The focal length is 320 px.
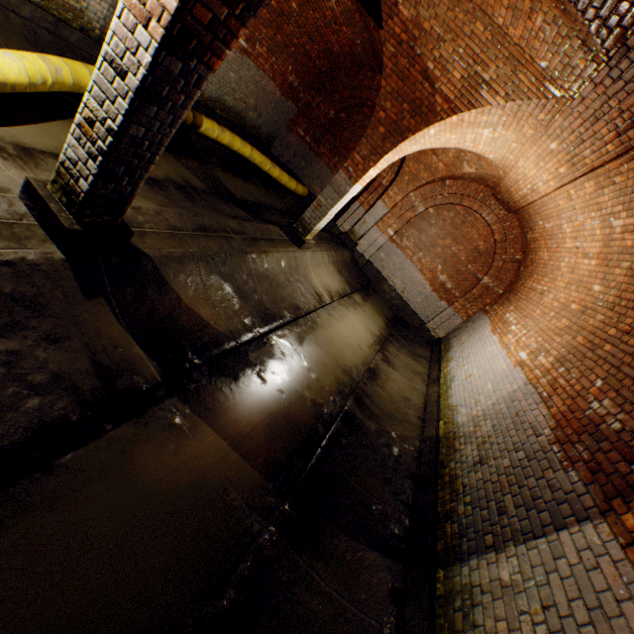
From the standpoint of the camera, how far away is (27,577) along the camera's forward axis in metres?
1.78

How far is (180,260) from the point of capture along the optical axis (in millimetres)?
3904

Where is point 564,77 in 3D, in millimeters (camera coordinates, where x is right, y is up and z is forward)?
(2811, 2721, 3605)

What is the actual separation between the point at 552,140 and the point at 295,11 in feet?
23.4

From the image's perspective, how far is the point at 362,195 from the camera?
11.4m

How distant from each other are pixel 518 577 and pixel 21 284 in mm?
4484

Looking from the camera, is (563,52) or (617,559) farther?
(563,52)

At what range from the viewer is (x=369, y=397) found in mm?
5758

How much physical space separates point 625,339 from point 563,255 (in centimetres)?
333

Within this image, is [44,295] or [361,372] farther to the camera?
[361,372]

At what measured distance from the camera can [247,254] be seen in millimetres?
5242

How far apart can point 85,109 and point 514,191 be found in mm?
8474

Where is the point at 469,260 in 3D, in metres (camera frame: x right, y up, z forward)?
(5.16, 1.93, 10.77)

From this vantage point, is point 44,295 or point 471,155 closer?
point 44,295

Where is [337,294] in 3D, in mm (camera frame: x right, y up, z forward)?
(529, 580, 8250)

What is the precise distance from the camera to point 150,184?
16.9 feet

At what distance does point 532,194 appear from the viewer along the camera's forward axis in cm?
681

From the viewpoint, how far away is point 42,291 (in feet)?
8.30

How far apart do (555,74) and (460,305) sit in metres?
7.88

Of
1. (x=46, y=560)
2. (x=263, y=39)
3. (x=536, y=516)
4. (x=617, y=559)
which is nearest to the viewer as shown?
(x=46, y=560)

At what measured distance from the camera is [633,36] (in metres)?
2.46

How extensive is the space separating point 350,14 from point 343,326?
299 inches

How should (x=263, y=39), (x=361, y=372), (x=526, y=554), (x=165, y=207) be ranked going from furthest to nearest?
(x=263, y=39) > (x=361, y=372) > (x=165, y=207) > (x=526, y=554)
